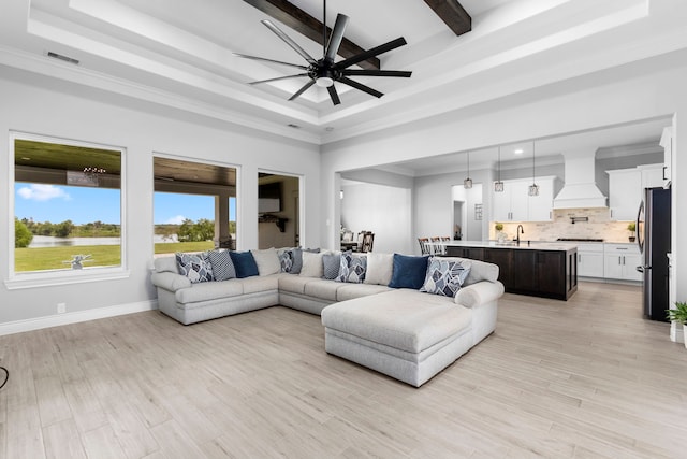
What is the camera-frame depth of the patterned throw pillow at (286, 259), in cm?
568.0
